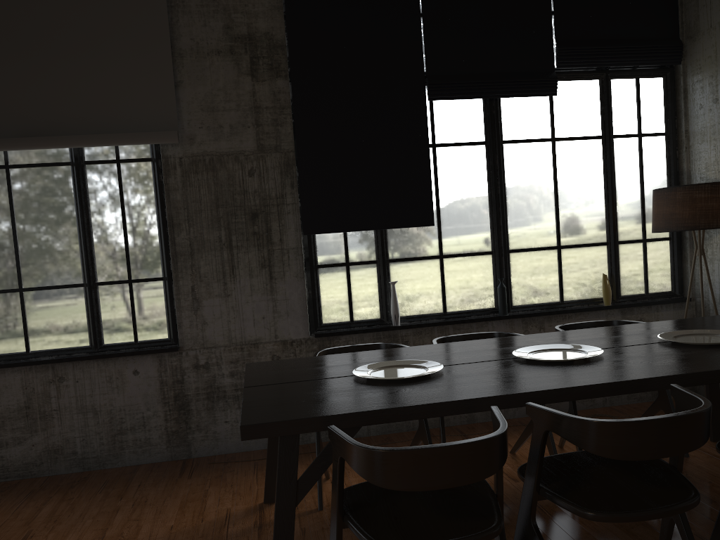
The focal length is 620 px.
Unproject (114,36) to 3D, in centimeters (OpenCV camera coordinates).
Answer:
(-204, -210, 517)

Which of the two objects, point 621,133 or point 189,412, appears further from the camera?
point 621,133

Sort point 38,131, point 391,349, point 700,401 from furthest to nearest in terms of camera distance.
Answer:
point 38,131 > point 391,349 > point 700,401

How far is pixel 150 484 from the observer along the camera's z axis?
4.94 meters

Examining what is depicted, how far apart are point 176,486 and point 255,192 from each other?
8.24 feet

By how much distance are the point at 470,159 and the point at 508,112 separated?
59 centimetres

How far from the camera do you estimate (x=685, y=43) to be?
238 inches

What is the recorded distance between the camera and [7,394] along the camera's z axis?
522 cm

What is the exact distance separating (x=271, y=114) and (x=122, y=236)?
167cm

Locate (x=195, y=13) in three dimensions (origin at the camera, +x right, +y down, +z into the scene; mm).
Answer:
(-1402, -2356, 5298)

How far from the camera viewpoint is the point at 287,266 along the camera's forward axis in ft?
18.2

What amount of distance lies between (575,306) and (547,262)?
512 millimetres

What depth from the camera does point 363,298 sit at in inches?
227

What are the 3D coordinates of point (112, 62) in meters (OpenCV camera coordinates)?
(-2.06, -1.89, 5.18)

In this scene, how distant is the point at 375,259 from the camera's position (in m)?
5.77

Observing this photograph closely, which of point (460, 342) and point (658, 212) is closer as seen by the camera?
point (460, 342)

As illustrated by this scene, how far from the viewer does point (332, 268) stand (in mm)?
5714

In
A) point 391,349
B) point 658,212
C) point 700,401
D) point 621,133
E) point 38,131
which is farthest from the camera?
point 621,133

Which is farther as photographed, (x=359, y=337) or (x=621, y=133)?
(x=621, y=133)

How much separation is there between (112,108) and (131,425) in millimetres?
2697

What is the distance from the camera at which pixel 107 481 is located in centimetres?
506

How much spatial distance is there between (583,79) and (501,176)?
4.16 ft

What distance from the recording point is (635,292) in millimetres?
6221
